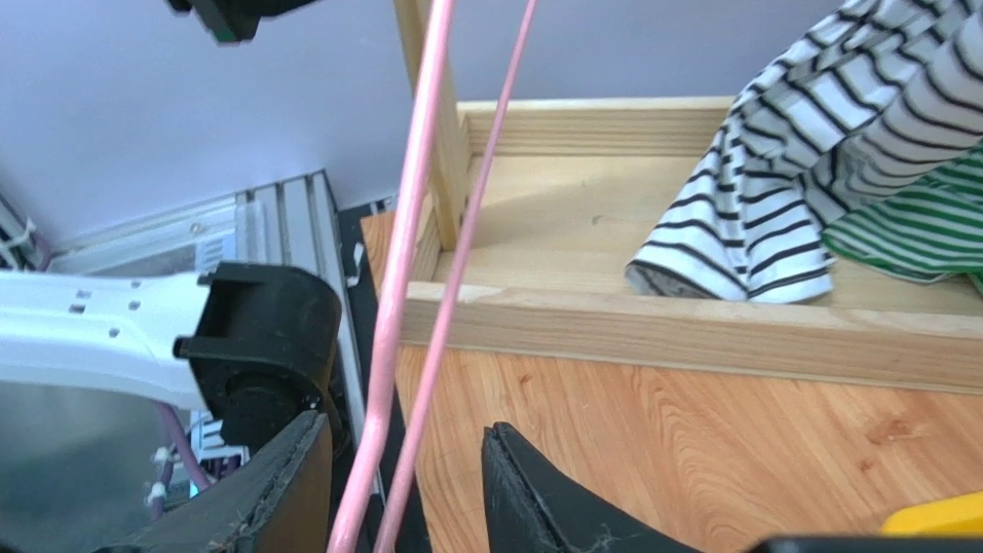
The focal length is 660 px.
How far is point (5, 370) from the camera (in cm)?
35.5
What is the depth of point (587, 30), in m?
0.591
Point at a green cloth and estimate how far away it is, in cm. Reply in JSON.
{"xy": [980, 223], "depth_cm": 42.5}
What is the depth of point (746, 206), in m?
0.459
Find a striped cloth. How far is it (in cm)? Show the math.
Location: (820, 127)
Edge pixels: (786, 50), (894, 192)
Size in pixels = √((894 − 786)² + (192 − 50)²) = 178 px
Physical size ≈ 11.1 cm
Distance from the camera = focal length × physical size / size in pixels = 660 × 11.1 / 178 = 41.2 cm
